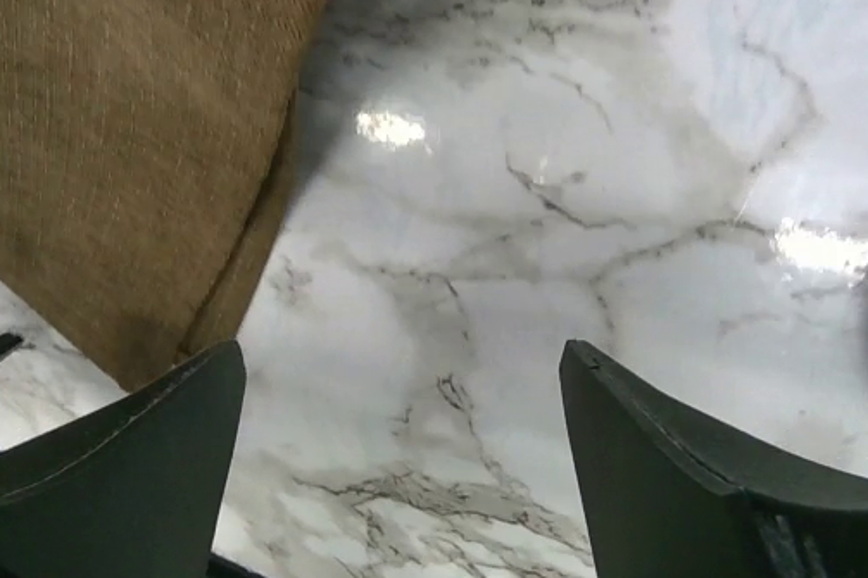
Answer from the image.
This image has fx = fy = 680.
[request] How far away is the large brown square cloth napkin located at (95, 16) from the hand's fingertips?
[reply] 0.110 metres
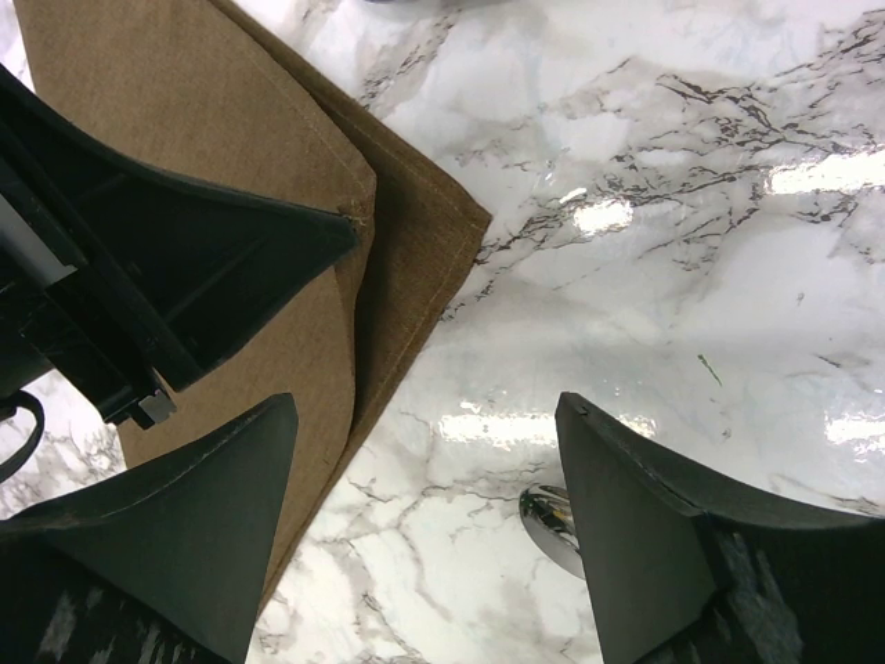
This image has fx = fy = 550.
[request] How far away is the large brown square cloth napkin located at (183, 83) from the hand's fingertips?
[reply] 0.280 metres
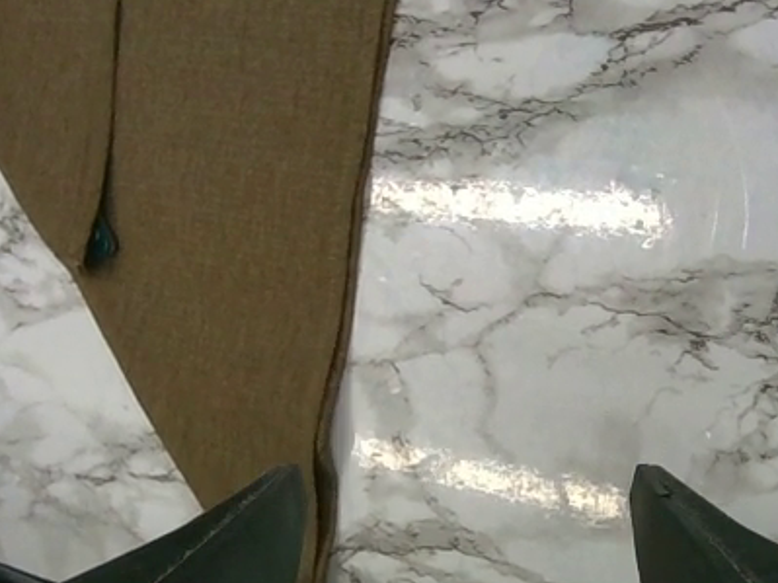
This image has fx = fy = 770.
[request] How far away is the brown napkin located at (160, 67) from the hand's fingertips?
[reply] 0.331 metres
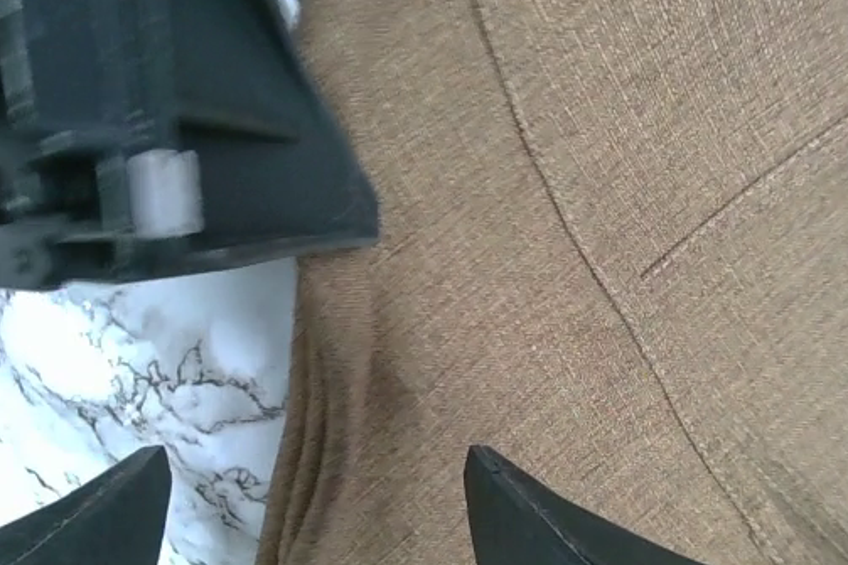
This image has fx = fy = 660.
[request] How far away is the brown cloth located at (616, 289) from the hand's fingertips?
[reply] 0.107 metres
